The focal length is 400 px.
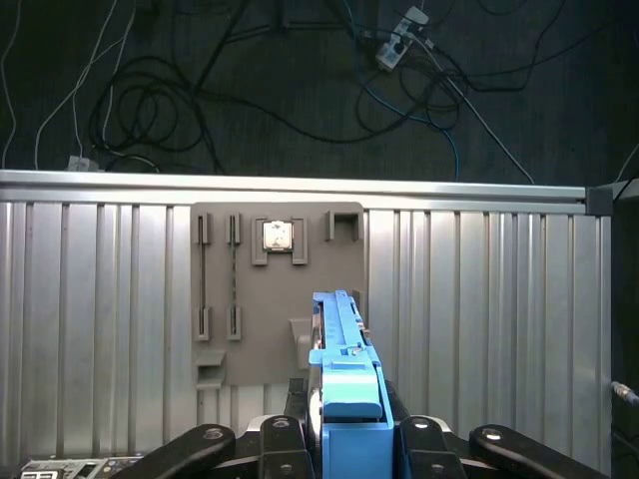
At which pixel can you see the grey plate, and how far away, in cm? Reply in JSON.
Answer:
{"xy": [250, 318], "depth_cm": 46.8}

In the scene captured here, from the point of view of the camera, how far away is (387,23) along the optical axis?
1.348 meters

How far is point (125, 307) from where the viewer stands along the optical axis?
463 mm

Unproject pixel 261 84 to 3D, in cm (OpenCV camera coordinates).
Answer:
(-19.5, -53.3, 131.3)

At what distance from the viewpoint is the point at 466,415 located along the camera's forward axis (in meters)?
0.501

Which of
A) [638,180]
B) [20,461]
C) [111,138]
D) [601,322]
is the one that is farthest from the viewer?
[111,138]

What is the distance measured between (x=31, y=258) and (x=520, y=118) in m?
1.487

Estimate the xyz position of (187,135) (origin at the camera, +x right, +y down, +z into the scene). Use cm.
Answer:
(-43.3, -35.7, 128.8)

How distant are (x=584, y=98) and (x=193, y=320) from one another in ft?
5.212

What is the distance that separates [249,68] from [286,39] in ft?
0.524

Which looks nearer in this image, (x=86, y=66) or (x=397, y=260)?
(x=397, y=260)

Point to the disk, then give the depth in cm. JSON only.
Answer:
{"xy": [339, 339], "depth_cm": 15.0}

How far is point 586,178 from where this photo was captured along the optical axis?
1420 millimetres

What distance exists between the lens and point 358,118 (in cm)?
134.7

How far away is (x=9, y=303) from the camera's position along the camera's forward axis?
0.452 m

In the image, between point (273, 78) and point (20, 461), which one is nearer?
point (20, 461)

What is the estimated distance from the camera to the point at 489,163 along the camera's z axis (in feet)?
4.554

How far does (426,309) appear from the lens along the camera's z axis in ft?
1.641

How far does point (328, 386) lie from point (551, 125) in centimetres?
160.5
